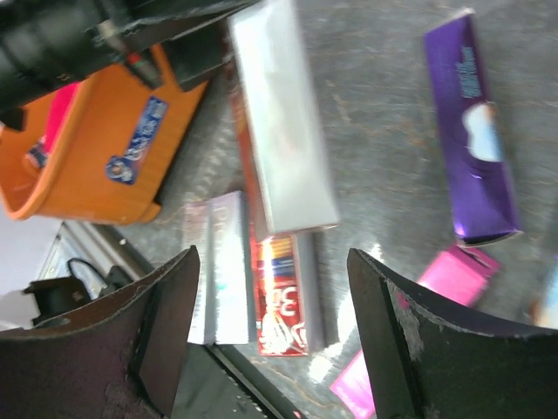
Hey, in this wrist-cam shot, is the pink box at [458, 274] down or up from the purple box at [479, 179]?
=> Down
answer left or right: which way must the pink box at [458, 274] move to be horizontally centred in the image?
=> Left
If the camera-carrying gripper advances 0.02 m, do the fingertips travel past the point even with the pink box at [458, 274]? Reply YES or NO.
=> NO
